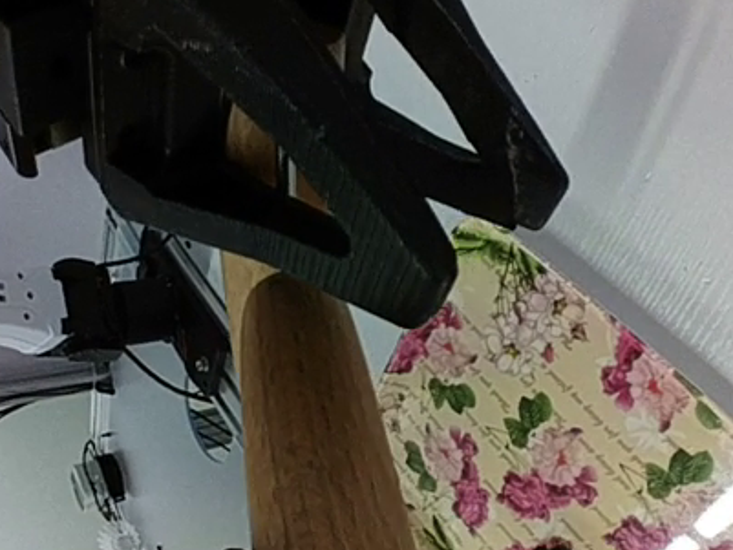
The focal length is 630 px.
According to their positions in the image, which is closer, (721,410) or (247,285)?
(247,285)

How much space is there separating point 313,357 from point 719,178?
210 millimetres

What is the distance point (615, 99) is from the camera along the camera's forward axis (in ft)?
0.882

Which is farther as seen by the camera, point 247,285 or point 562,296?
point 562,296

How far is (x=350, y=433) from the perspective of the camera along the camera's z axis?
0.095 metres

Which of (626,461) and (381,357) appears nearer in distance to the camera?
(626,461)

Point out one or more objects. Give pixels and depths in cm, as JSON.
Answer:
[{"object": "floral tray", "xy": [562, 368], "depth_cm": 30.1}, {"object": "rolling pin", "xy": [326, 457], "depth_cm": 9.1}]

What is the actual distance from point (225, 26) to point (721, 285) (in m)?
0.232

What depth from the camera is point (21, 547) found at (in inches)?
61.54

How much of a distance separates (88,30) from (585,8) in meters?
0.246

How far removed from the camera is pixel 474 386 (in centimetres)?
34.6

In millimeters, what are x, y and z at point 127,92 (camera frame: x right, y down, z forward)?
(-47, -35, 113)

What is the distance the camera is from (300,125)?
0.297 feet

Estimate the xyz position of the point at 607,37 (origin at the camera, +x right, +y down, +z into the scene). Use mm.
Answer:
(113, -112, 267)

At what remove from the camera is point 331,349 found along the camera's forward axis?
109 mm

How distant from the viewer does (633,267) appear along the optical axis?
0.270m

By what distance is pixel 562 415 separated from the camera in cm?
30.2

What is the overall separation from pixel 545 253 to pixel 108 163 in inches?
9.18
